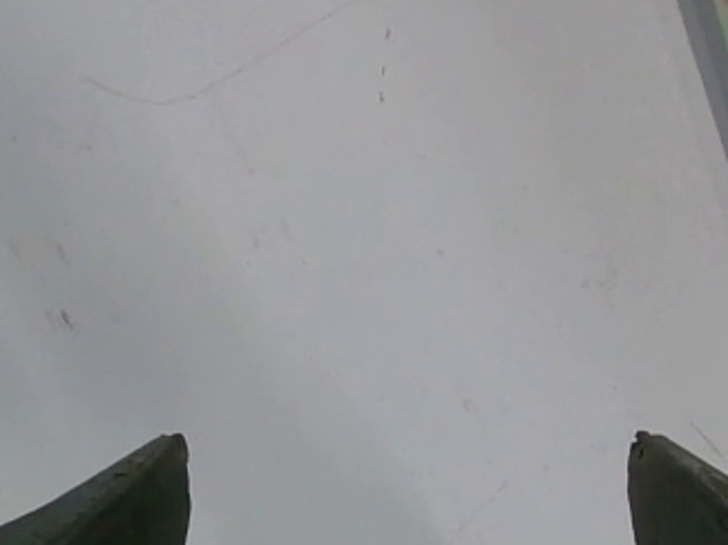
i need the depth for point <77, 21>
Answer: About 15.2 inches.
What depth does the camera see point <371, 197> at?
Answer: 15.5 inches from the camera.
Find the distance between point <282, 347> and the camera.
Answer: 15.8 inches, roughly.
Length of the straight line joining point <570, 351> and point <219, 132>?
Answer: roughly 7.3 inches
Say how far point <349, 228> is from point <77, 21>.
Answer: Straight line: 5.7 inches.
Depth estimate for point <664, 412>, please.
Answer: 15.8 inches from the camera.
